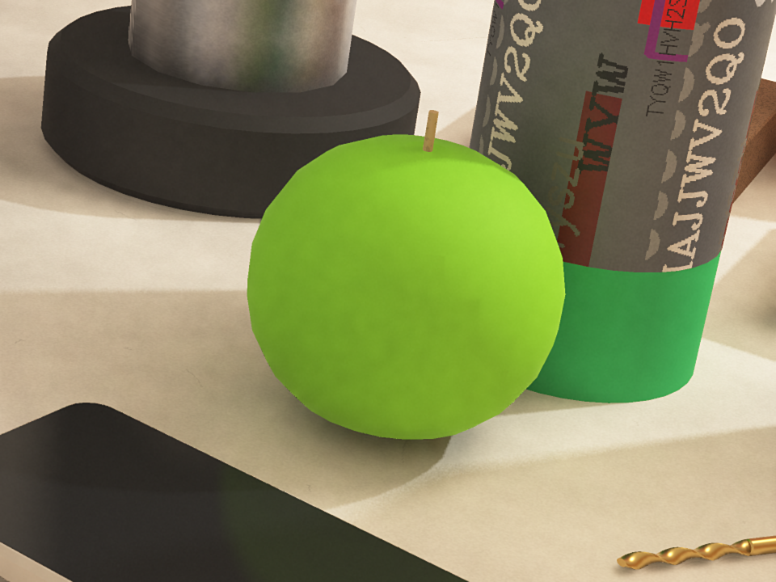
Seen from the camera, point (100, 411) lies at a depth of 0.492 meters.
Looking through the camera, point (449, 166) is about 0.494 meters away.
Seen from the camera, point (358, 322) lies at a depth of 0.478 meters.
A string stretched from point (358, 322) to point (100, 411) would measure 0.069 meters.
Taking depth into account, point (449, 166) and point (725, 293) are 0.179 meters apart.
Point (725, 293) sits 0.644 meters from the camera.
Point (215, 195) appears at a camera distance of 0.635 meters.
